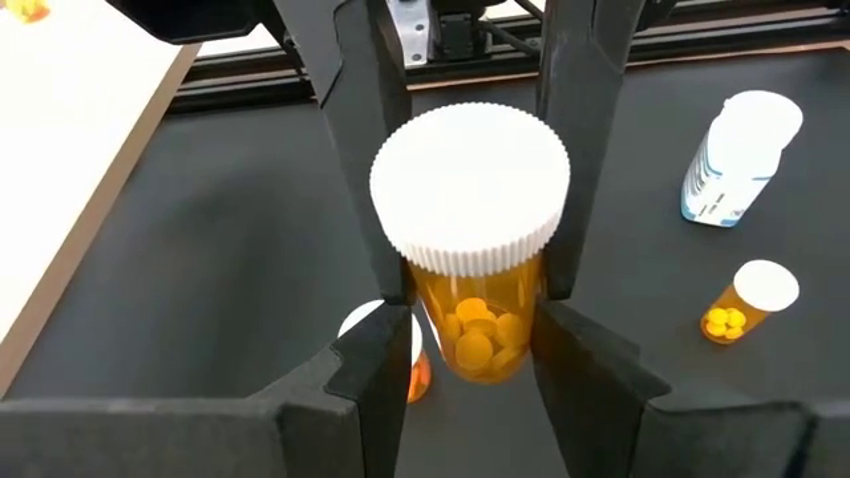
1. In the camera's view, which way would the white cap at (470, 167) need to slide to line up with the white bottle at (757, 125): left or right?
right
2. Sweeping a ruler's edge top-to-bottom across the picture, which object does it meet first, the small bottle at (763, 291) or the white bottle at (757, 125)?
the white bottle
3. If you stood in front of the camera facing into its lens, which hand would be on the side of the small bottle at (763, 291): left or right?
left
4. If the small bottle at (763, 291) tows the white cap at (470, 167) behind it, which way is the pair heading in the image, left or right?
right
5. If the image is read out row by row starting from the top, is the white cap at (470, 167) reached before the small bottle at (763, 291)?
yes
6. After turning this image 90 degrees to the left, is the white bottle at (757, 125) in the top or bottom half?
top
